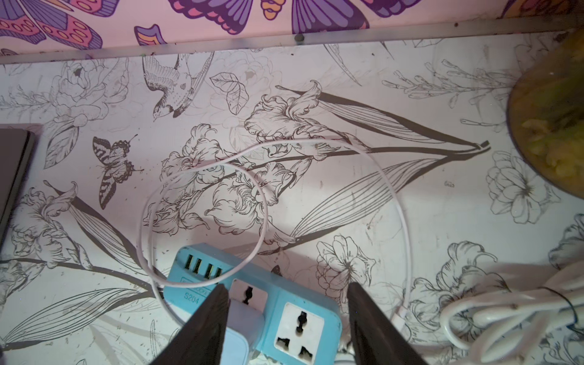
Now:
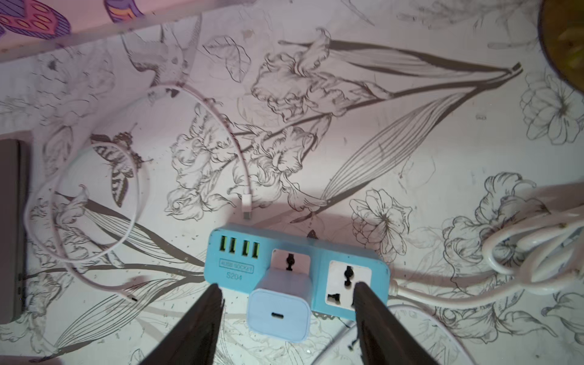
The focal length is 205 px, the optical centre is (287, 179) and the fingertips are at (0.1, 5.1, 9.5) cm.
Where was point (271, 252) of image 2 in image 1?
[231, 281]
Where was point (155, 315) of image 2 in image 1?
[109, 326]
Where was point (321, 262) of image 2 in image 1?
[277, 301]
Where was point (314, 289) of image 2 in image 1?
[265, 329]
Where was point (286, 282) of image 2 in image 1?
[239, 315]
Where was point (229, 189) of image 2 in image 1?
[207, 210]
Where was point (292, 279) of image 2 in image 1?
[246, 313]
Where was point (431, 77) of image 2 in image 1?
[406, 140]
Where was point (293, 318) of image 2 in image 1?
[232, 355]
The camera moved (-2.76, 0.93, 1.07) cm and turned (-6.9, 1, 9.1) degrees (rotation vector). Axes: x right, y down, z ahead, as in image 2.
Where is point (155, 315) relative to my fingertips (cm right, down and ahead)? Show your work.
In image 1: (109, 326)
Lens distortion: small, but non-square pixels can throw off triangulation
Depth ≈ 22.7 cm
Right of the camera ≈ -14.5 cm
Down from the camera ≈ 14.1 cm
From the fingertips = (right, down, depth) - fingertips = (-14.5, 14.1, 22.7) - (0.1, 5.1, 9.5) = (-14.6, 9.0, 13.2) cm
Between the fingers? no
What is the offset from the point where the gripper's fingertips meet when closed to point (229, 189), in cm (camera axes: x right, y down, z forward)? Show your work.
In image 1: (207, 210)
Lens distortion: small
Corrected for the turn = (207, 210) rotated by (6.9, -1, -9.1) degrees = (208, 198)
Disparity in x = 208 - 229 = -21 px
Pixels from centre = 208 - 287 = -79 px
Depth = (focal length · move right - pixels from centre · move ahead) / disparity = (205 · (-2.76) - (-79) · 1.07) / (-21) = (-565.8 - (-84.53)) / (-21) = -481.27 / (-21) = 22.9 cm
Right of the camera ≈ -6.4 cm
Down from the camera ≈ 1.0 cm
From the fingertips = (right, down, depth) - fingertips = (-6.4, 1.0, 22.9) - (0.1, 5.1, 9.5) = (-6.5, -4.1, 13.4) cm
Between the fingers? no
